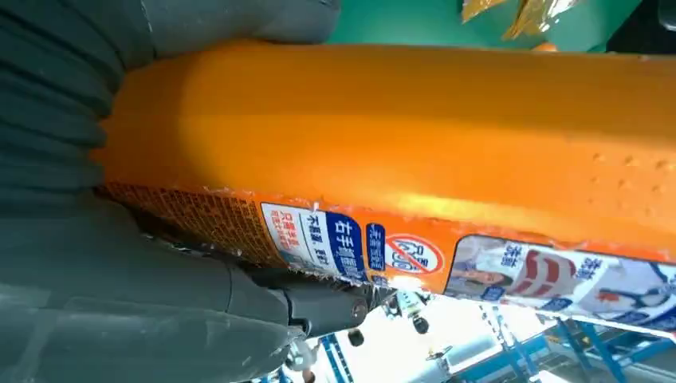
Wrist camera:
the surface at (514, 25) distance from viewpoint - 0.528 m.
